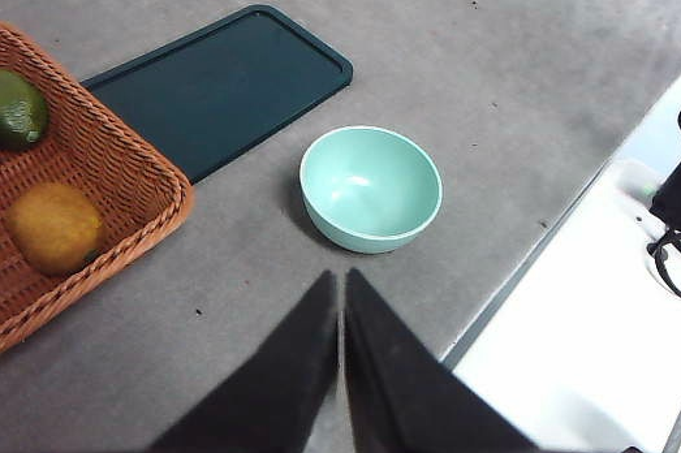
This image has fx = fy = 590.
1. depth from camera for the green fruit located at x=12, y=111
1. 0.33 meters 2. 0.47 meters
2
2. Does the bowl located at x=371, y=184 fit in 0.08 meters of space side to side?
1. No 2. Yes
1
